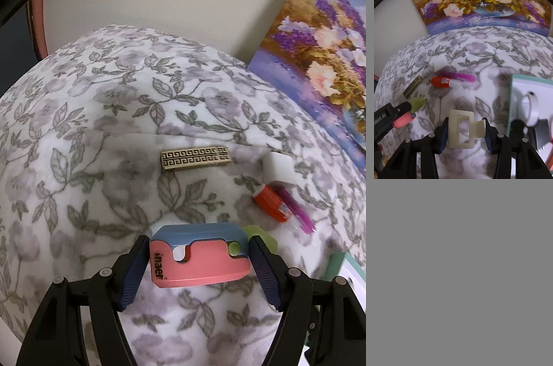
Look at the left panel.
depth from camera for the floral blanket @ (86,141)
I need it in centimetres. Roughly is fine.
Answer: 19 cm or so.
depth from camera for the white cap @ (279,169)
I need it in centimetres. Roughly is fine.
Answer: 19 cm or so.
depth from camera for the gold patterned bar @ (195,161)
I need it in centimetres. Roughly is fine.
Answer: 19 cm or so.
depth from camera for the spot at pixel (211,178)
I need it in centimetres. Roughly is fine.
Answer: 20 cm or so.
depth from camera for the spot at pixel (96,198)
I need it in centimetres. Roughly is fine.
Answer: 17 cm or so.
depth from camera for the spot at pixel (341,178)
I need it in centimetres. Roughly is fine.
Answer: 25 cm or so.
